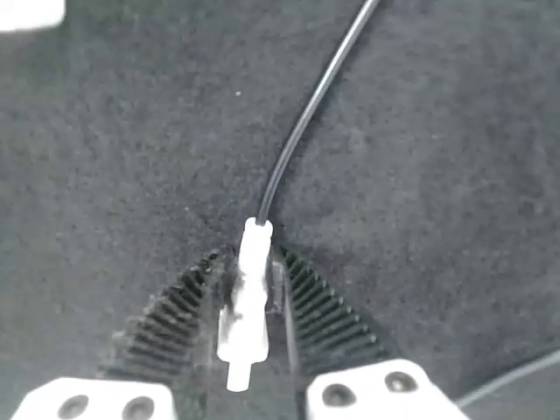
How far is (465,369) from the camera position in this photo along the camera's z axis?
0.453 ft

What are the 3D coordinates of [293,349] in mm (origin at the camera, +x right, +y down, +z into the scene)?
(4, 32, 88)

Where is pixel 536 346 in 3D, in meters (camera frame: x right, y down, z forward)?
(0.088, 0.048, 0.133)

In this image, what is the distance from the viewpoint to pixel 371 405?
0.232 ft

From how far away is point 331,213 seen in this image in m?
0.112

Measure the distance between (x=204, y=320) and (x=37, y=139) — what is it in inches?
2.52

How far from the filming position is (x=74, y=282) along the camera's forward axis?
0.406ft

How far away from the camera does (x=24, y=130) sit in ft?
0.338

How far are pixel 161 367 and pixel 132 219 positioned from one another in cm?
4.7

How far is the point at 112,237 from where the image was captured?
11.7cm

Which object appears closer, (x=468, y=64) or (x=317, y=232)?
(x=468, y=64)

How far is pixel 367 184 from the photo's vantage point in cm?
10.8

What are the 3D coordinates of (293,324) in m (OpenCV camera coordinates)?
(0.004, 0.028, 0.094)

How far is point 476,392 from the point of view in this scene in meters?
0.143

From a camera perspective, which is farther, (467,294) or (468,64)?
(467,294)

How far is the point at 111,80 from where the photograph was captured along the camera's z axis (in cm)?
9.7

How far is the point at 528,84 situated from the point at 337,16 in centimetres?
4.9

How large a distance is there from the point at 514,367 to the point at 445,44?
0.370 feet

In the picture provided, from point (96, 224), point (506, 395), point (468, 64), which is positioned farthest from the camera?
point (506, 395)

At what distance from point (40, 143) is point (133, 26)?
40 millimetres

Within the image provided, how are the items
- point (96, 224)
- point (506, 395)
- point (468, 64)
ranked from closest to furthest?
point (468, 64), point (96, 224), point (506, 395)

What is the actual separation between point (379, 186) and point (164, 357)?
0.068 meters

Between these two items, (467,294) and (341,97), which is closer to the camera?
(341,97)
